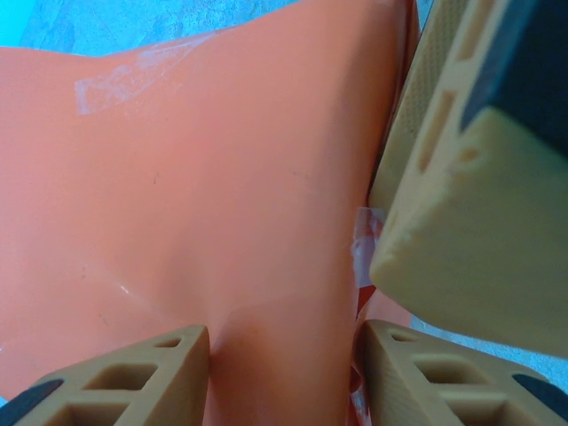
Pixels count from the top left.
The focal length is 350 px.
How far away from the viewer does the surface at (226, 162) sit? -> The camera's distance to the surface at (226, 162) comes out to 10.1 cm.
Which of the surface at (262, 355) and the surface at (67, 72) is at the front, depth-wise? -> In the comparison between the surface at (262, 355) and the surface at (67, 72), the closer to the camera is the surface at (262, 355).
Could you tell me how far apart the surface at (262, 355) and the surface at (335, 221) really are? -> Between the surface at (262, 355) and the surface at (335, 221), the distance is 3.7 cm.
